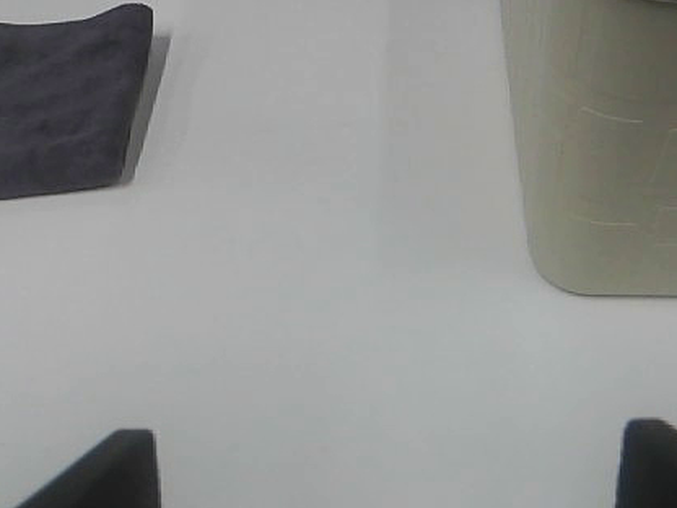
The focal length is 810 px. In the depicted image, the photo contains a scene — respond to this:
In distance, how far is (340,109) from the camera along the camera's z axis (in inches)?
21.97

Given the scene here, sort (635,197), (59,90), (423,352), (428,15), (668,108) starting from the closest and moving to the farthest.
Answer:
(668,108) → (635,197) → (423,352) → (59,90) → (428,15)

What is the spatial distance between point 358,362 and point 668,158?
18.1 centimetres

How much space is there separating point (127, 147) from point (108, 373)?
0.168m

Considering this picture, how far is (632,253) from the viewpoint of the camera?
41.0 cm

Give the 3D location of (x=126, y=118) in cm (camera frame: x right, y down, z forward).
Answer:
(-13.7, -8.8, 53.8)

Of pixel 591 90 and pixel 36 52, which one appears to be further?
pixel 36 52

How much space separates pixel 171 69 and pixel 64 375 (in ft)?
0.852

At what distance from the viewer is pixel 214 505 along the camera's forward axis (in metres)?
0.379

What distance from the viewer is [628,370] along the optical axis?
16.15 inches

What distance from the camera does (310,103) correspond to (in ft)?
1.854

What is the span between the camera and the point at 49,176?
1.680 ft

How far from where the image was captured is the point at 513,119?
0.541m

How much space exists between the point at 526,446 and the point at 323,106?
0.280 m

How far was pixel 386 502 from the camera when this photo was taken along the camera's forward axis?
1.226 ft

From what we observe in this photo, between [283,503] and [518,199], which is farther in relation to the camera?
[518,199]

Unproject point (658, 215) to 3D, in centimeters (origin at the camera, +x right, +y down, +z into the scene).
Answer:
(15.4, -1.8, 38.6)

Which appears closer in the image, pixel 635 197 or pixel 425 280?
pixel 635 197

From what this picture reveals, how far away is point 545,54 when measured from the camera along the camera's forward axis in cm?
36.9

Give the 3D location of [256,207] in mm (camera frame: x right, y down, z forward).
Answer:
(-50, -28, 501)

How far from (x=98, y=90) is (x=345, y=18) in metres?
0.195

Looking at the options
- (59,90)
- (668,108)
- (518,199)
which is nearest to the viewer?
(668,108)

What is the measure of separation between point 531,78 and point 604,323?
13.6 centimetres
